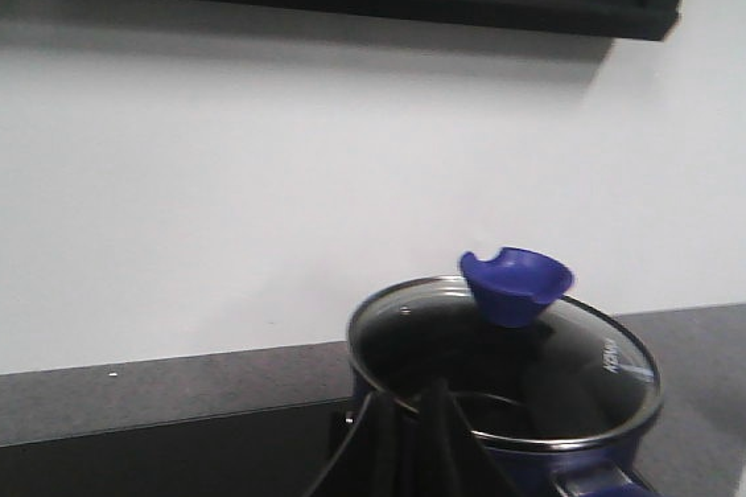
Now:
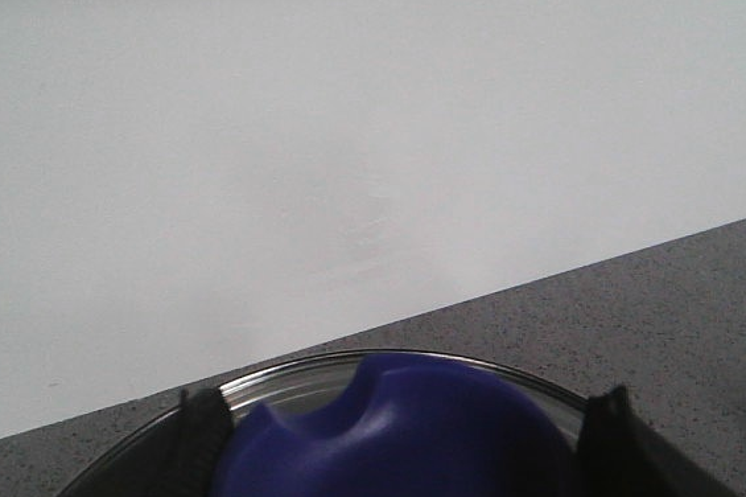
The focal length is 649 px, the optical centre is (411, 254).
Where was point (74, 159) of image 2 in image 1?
[317, 190]
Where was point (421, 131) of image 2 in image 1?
[507, 202]
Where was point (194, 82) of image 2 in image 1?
[386, 157]
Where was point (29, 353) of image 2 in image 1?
[264, 300]
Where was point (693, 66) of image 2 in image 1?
[694, 185]
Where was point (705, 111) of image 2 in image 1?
[703, 217]
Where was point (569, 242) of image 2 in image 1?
[599, 295]
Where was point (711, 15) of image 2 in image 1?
[706, 153]
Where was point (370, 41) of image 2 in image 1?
[485, 145]
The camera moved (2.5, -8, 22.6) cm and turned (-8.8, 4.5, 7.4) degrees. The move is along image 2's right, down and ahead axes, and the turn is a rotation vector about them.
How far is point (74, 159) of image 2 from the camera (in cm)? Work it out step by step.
Same point in image 1: (317, 190)
Lens distortion: small
With the camera's turn undone = (317, 190) rotated by (8.8, -4.5, -7.4) degrees = (247, 102)
Disparity in x = 247 - 74 = 173 px
Pixels from centre = 247 - 411 = -164 px
Depth = (focal length * move right - pixels from centre * move ahead) / disparity = (649 * 2.5 - (-164) * 22.6) / 173 = (1622.5 - (-3706.4)) / 173 = 5328.9 / 173 = 30.8 cm
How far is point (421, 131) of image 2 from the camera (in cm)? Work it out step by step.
Same point in image 1: (507, 202)
Lens distortion: small
With the camera's turn undone = (507, 202) rotated by (8.8, -4.5, -7.4) degrees = (443, 92)
Disparity in y = 92 - 131 = -39 px
Pixels from centre = 92 - 254 = -162 px
Depth = (focal length * move down - pixels from centre * move ahead) / disparity = (649 * (-8) - (-162) * 22.6) / (-39) = (-5192 - (-3661.2)) / (-39) = -1530.8 / (-39) = 39.3 cm
